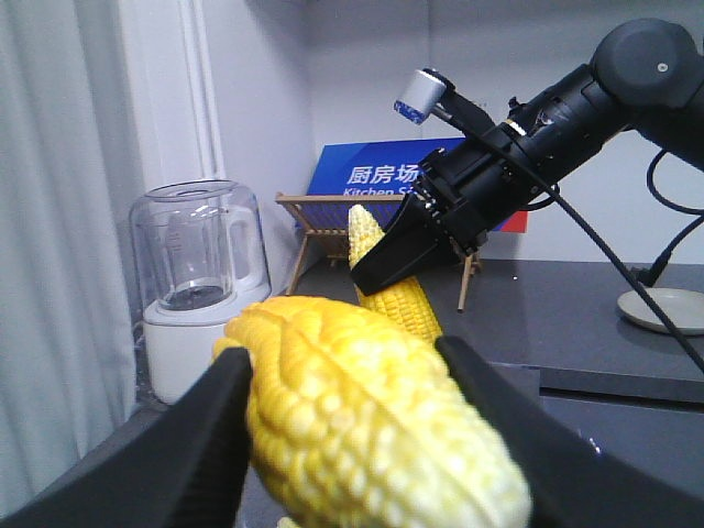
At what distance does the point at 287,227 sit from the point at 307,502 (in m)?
1.30

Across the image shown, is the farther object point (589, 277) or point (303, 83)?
point (303, 83)

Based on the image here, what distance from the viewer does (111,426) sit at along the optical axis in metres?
0.82

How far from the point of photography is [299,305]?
0.12 m

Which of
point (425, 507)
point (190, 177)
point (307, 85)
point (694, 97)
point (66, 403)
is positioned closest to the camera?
point (425, 507)

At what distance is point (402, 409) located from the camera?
0.07 metres

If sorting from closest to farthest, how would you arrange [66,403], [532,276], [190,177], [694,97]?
[694,97], [66,403], [190,177], [532,276]

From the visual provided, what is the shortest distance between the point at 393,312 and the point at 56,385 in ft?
1.77

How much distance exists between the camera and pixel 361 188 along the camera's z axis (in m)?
1.33

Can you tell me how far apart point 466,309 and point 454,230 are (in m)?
0.78

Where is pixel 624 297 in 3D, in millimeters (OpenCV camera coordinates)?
(562, 102, 1066)

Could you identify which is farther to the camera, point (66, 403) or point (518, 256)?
point (518, 256)

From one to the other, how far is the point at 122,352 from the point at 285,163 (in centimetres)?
60.8

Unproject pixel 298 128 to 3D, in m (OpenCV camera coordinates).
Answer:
(-0.097, -0.293, 1.354)

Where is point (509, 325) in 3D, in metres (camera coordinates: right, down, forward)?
(0.323, 0.150, 1.017)

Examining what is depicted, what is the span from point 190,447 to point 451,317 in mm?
1040

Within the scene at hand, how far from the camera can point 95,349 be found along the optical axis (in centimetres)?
79.2

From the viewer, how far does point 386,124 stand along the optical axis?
4.617ft

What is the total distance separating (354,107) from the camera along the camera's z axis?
1429 millimetres

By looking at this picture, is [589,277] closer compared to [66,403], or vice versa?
[66,403]

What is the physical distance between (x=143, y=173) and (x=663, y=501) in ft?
3.21

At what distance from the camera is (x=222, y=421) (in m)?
0.09

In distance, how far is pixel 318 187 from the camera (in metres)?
1.36
